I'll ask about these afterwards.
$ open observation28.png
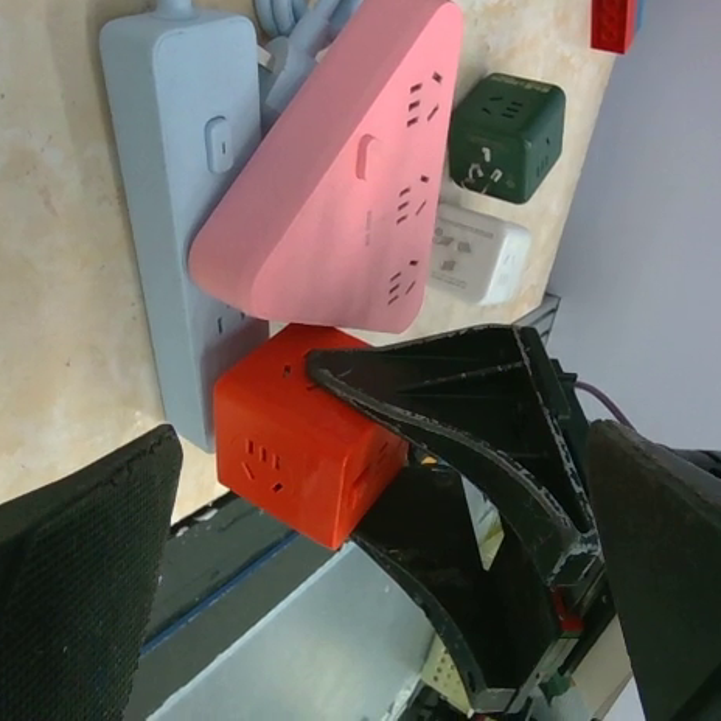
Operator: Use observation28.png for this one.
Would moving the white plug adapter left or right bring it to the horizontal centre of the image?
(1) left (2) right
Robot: (1)
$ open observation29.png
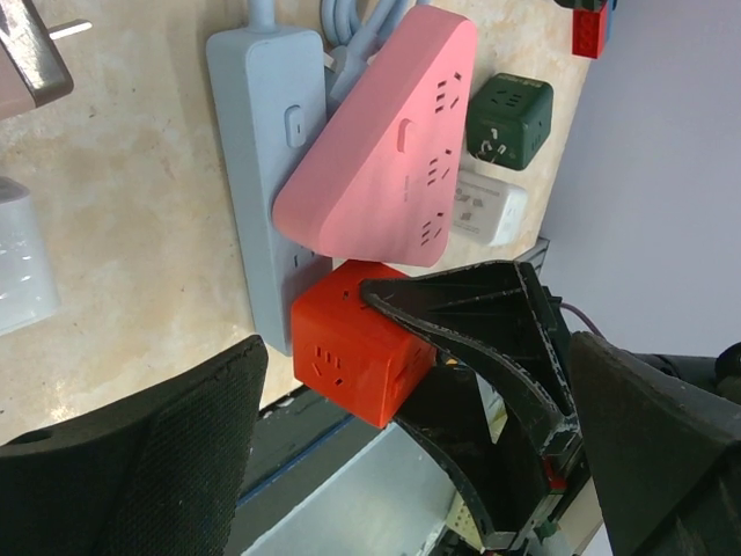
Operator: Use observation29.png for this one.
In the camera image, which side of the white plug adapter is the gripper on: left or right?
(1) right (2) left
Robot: (2)
